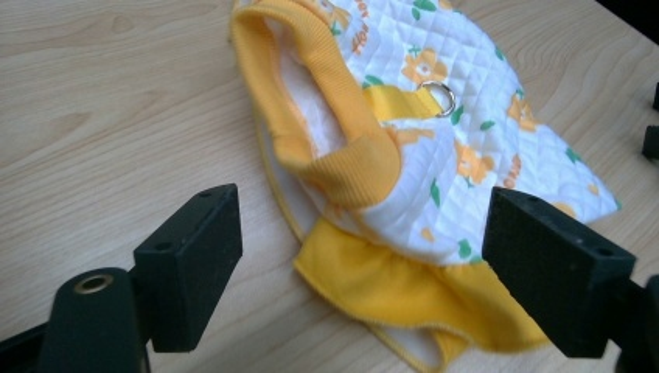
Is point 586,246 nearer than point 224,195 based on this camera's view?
Yes

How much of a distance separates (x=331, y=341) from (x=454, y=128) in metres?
0.133

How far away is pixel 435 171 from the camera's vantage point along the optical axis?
150mm

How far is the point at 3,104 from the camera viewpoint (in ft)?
0.506

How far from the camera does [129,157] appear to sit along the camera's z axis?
6.07 inches

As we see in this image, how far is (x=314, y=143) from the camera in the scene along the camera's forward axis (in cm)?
16.2

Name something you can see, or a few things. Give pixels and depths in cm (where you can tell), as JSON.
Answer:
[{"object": "little metal ring", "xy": [440, 97]}, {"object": "orange frill", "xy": [404, 292], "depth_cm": 13.8}]

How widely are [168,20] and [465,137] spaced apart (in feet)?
0.622

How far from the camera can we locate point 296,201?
0.521 ft

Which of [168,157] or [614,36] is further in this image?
[614,36]

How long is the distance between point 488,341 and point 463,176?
0.261 ft

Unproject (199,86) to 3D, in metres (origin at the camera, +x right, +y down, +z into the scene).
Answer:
(-0.071, -0.055, 0.183)

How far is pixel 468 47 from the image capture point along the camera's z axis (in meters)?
0.206

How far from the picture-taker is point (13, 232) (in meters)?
0.129

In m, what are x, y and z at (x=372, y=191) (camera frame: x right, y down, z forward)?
(0.015, 0.002, 0.122)

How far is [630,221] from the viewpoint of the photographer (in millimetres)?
201

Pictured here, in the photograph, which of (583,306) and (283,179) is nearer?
(583,306)

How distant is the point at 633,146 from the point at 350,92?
0.221 m
